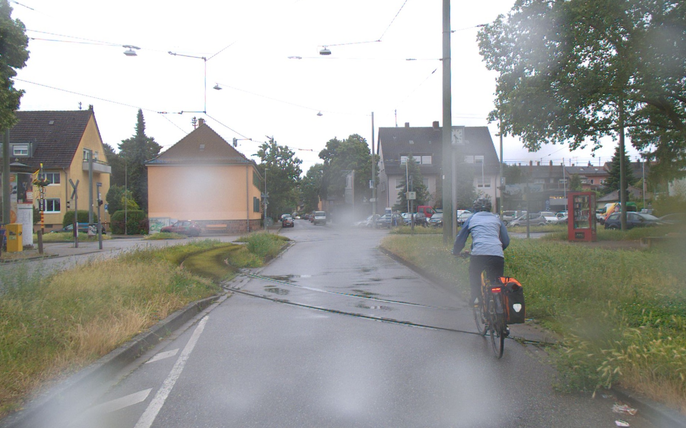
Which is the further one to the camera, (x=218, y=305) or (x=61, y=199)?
(x=61, y=199)

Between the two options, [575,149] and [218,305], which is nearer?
[218,305]

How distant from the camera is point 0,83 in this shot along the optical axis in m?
21.2

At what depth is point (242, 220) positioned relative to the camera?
198 ft

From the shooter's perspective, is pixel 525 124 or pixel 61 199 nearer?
pixel 525 124

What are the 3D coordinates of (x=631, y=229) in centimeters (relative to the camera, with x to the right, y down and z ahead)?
(1569, 78, 3210)

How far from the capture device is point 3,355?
5601 mm

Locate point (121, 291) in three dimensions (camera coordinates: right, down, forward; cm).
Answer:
(-317, 105, 851)

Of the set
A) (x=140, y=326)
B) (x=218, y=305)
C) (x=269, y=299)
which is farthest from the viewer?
(x=269, y=299)

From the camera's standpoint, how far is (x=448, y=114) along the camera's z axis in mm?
19278

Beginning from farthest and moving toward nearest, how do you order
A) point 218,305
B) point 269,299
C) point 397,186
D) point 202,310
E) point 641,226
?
point 397,186, point 641,226, point 269,299, point 218,305, point 202,310

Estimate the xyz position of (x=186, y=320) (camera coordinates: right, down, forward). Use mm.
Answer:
(-2245, 1456, 8547)

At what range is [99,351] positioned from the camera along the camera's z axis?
5.93 metres

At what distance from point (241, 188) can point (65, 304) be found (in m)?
52.9

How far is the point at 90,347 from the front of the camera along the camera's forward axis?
603cm

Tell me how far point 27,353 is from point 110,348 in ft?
2.47

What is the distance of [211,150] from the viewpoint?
200ft

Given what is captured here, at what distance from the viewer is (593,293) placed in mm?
8899

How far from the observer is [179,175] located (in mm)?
59545

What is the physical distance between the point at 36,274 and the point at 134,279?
1.63m

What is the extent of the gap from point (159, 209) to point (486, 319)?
186 ft

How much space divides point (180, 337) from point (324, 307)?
9.68ft

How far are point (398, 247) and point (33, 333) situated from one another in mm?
17753
